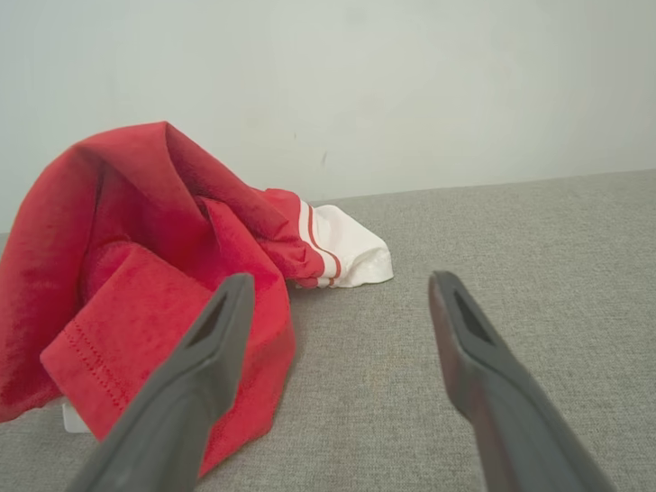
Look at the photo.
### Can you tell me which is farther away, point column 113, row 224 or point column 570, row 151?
point column 570, row 151

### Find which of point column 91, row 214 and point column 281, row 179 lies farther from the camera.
point column 281, row 179

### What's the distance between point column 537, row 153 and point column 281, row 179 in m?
0.348

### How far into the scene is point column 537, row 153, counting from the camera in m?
0.566

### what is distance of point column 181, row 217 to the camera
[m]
0.228

